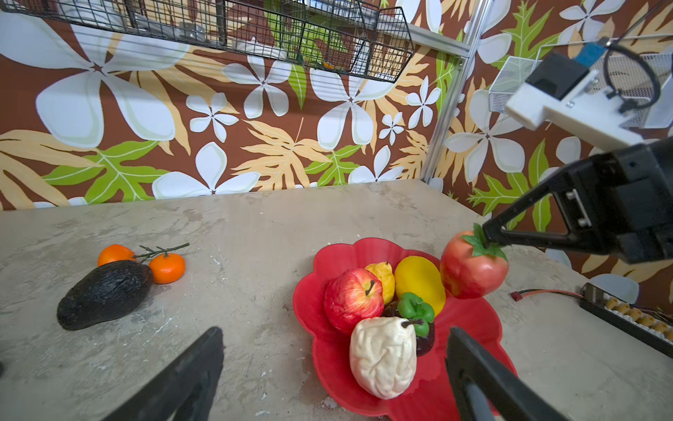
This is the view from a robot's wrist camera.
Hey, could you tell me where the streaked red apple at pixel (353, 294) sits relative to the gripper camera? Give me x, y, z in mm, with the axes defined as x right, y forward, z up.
(21, 262, -90)
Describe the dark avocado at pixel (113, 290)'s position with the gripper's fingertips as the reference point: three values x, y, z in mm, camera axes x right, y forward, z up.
(-236, 158, -31)
